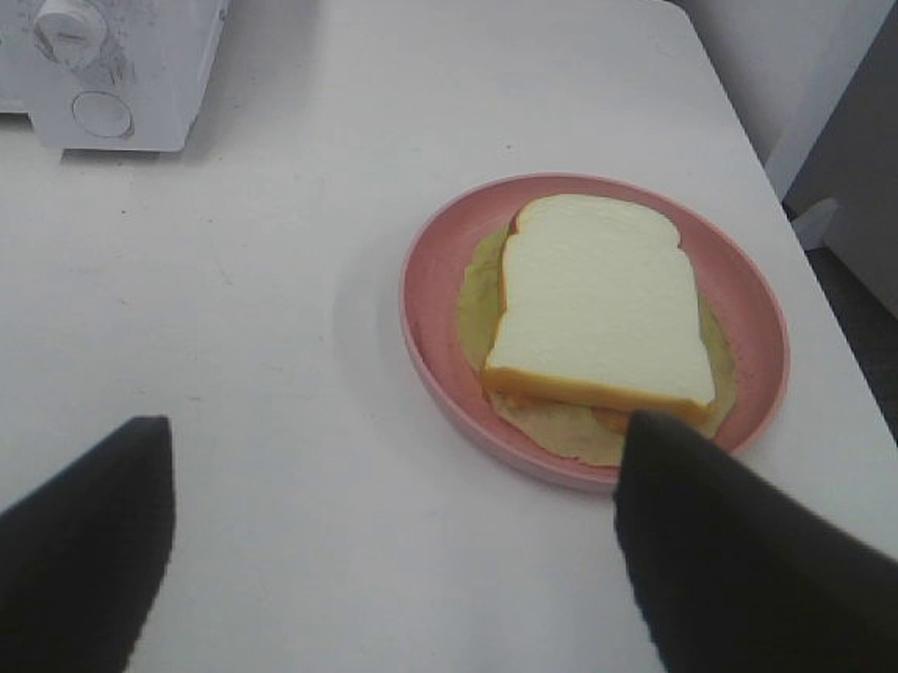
(1) Going 50 centimeters along the direction the fingers point: short of the pink plate at <437, 259> still? Write 1 for yes and 0 for no.
Solution: 0
(2) Tell me which way, left or right, the TCP should go for the pink plate at <437, 259>. Tell me briefly.
Solution: Right, no doubt.
